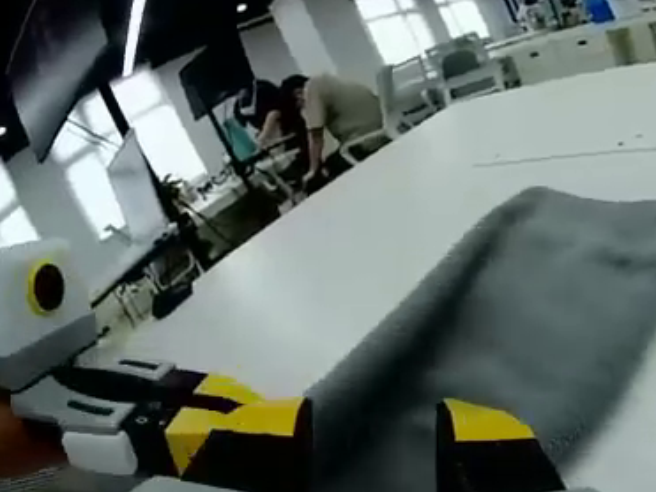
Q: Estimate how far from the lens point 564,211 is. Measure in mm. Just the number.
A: 281
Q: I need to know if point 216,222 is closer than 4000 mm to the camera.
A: Yes.
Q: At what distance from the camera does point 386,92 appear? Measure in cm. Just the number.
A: 195.7
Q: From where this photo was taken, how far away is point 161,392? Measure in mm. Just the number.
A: 153
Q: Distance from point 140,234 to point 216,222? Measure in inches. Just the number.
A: 53.6
